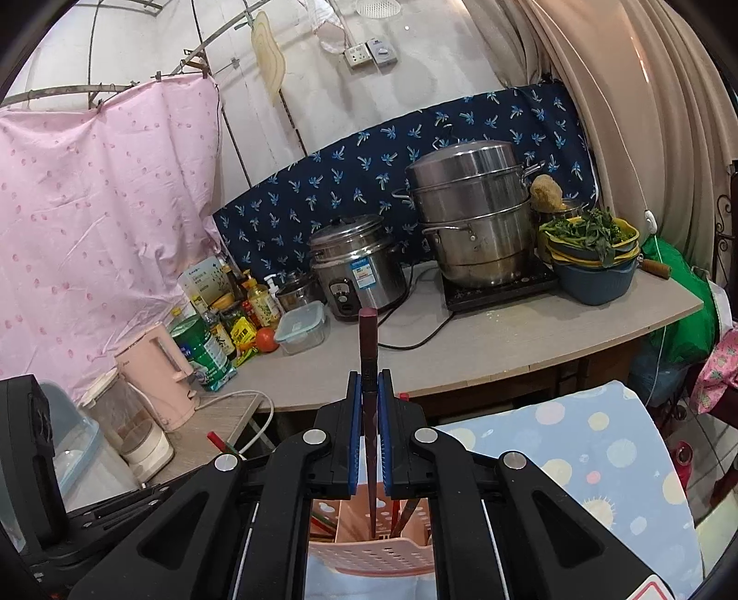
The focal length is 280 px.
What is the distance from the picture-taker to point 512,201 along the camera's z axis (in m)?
0.52

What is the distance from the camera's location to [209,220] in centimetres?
102.6

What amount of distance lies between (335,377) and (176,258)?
2.553 ft

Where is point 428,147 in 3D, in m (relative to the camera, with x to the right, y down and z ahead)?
(0.184, -0.524, 0.801)

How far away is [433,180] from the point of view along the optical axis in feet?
1.80

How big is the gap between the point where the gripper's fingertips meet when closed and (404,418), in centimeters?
4.3

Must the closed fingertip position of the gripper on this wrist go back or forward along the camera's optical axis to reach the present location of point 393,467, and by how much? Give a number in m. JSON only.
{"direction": "back", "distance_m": 0.062}

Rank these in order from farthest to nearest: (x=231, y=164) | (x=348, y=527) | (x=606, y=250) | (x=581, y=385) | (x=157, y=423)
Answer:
(x=231, y=164)
(x=581, y=385)
(x=157, y=423)
(x=606, y=250)
(x=348, y=527)

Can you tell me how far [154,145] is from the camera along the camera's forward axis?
26.66 inches

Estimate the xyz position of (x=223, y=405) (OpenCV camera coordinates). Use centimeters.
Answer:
(-35.6, 23.0, 59.8)

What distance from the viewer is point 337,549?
0.19 meters

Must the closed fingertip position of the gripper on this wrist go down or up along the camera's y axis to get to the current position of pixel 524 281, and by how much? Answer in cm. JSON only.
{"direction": "up", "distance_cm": 10.2}

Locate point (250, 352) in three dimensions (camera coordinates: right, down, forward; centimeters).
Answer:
(-38.3, 13.5, 84.8)

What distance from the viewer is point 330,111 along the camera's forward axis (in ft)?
2.90

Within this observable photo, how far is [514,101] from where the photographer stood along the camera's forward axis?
66.3 centimetres

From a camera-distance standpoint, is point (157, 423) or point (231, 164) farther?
point (231, 164)

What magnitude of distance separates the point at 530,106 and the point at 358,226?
2.320ft

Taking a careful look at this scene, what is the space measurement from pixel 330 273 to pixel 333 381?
29.7 centimetres

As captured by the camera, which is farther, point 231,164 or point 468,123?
point 231,164

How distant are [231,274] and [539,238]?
40.07 inches

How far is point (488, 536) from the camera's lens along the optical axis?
0.133 ft

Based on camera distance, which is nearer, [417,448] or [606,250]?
[417,448]

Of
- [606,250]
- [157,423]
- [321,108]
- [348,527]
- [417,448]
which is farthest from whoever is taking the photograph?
[321,108]

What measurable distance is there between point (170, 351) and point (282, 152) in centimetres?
85.2

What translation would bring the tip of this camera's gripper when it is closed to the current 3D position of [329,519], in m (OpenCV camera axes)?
(-0.048, 0.201, 0.129)

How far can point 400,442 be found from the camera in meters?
0.08

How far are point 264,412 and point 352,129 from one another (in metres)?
0.97
